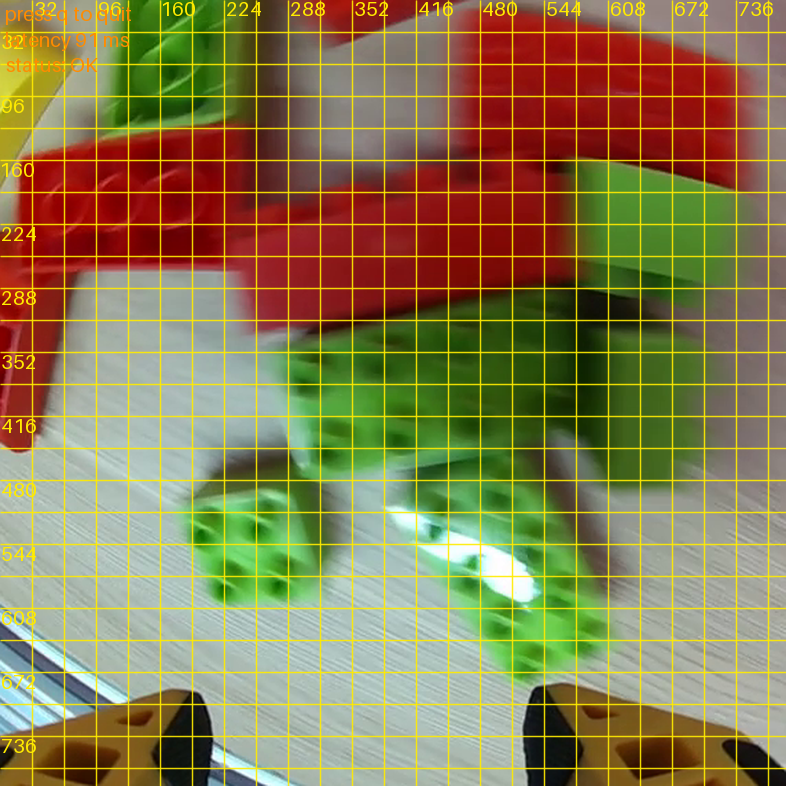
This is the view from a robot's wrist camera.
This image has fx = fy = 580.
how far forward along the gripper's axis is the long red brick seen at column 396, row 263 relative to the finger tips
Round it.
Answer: 2 inches
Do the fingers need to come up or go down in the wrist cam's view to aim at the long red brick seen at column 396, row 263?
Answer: up
